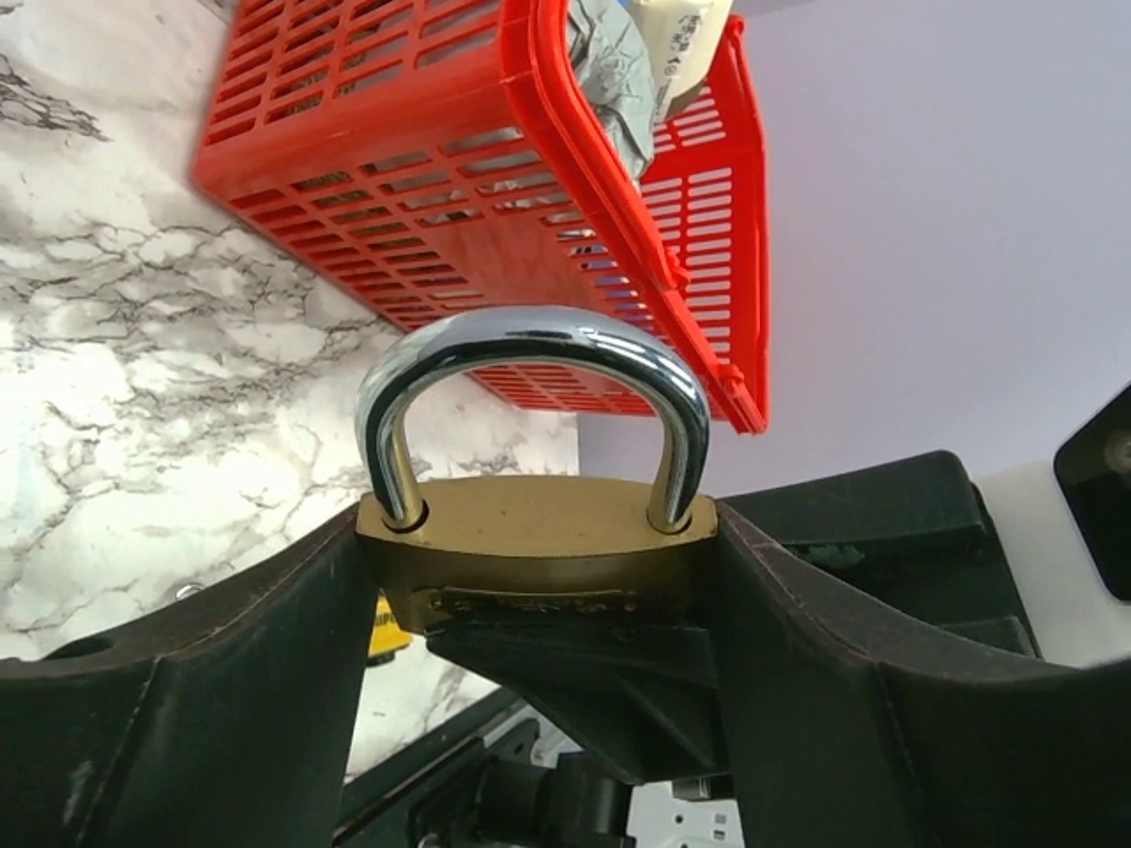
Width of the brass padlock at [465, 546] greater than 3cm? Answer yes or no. yes
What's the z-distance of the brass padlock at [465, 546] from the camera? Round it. ~13cm
